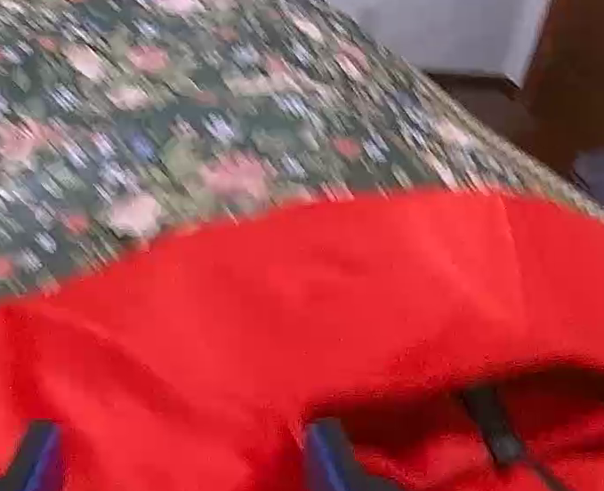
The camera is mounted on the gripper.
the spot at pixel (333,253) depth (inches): 11.8
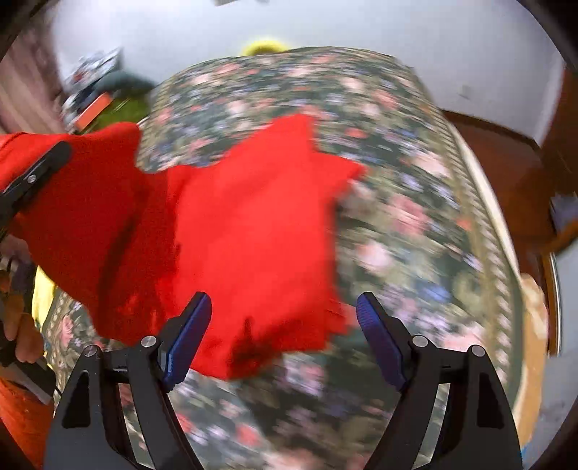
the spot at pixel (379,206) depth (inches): 9.2
